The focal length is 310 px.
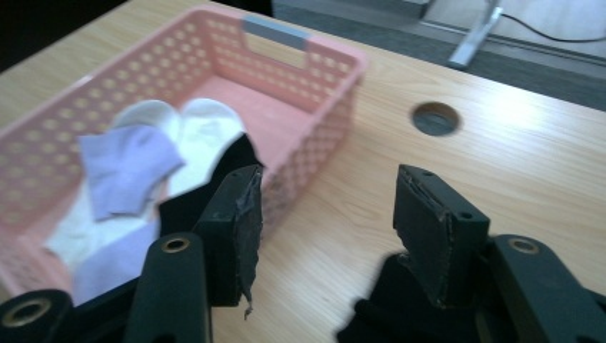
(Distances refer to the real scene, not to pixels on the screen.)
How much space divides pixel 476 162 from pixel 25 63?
1.978 ft

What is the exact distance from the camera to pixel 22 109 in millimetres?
388

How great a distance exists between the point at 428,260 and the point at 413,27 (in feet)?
5.363

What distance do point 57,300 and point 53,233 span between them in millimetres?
275

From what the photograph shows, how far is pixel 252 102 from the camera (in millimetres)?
353

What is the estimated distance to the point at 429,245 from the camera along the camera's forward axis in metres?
0.080

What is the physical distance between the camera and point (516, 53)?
1300 mm

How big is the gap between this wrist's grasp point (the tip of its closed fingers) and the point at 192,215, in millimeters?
145

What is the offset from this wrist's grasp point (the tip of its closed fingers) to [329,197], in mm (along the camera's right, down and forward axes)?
(15, 17, 163)

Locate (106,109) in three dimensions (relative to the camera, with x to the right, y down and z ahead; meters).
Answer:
(-0.187, -0.059, 0.294)

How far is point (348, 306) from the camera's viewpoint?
22.4 centimetres

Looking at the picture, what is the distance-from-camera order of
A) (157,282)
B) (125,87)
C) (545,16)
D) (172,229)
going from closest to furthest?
(157,282)
(172,229)
(125,87)
(545,16)

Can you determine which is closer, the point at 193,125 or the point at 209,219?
the point at 209,219

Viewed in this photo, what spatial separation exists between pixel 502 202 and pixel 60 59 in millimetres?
581

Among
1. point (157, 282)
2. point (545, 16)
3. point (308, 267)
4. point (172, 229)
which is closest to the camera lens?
point (157, 282)

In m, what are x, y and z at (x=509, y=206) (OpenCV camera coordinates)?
(0.172, 0.029, 0.256)

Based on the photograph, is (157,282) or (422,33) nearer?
(157,282)

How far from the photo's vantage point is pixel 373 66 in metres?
0.372

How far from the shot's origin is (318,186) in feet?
0.928

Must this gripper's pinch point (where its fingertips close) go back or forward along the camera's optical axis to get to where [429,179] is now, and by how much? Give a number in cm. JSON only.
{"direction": "back", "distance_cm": 2.2}

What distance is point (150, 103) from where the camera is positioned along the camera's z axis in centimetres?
31.4

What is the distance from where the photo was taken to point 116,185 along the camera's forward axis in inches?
11.06

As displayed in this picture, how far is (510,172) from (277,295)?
0.227 m

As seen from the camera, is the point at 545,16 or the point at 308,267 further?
the point at 545,16

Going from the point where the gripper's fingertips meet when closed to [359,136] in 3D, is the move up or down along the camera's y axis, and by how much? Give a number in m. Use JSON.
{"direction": "up", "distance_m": 0.041}

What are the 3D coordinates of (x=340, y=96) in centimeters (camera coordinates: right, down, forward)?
(2.9, -5.5, 23.1)

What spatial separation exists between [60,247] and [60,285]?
3.0 cm
